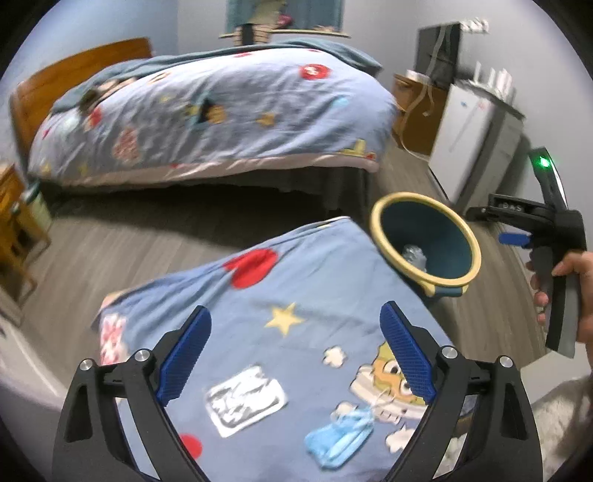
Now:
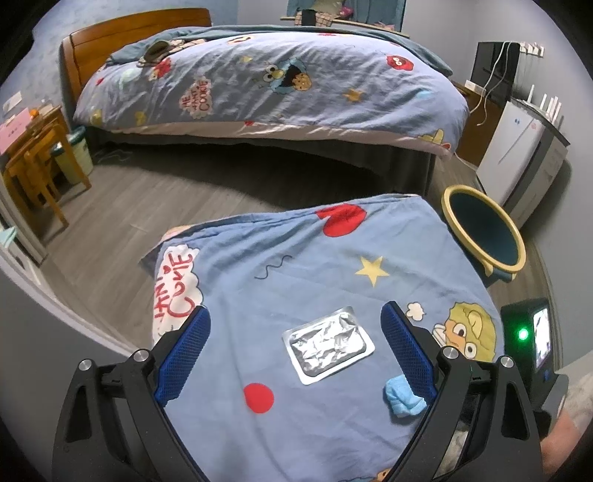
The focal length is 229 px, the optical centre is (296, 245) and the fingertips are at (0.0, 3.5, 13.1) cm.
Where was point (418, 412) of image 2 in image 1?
[342, 463]
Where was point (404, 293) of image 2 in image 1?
[322, 338]
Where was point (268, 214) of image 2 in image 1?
[182, 273]
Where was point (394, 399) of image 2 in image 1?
[315, 452]
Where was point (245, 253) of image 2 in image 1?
[163, 318]
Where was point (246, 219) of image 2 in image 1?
[163, 281]
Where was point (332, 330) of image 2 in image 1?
[241, 388]
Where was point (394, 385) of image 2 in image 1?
[315, 438]
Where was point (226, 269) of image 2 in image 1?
[150, 334]
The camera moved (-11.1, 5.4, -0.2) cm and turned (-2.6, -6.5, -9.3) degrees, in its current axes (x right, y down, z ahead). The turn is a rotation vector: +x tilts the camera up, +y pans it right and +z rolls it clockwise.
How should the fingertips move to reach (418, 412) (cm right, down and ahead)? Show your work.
Match in image 1: (342, 463)
Lens distortion: too large to triangulate
Estimated depth ≈ 17.7 cm
Right of the camera ≈ 13.7 cm
Down from the camera ≈ 18.8 cm
From the fingertips = (right, down, depth) - fingertips = (13.7, 18.8, 17.7) - (0.0, 3.5, 13.1) = (13.7, 15.3, 4.6) cm
If I closed now, would that point be between the fingertips? no
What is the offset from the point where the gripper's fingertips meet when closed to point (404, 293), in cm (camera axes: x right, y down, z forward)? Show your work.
Match in image 1: (322, 338)
Lens distortion: too large to triangulate
Estimated depth ≈ 30.3 cm
Right of the camera ≈ 15.8 cm
Down from the camera ≈ 7.1 cm
From the fingertips = (right, down, depth) - fingertips = (15.8, 7.1, 30.3) - (0.0, 3.5, 13.1) = (15.8, 3.6, 17.2) cm
If I closed now, would that point be between the fingertips? no
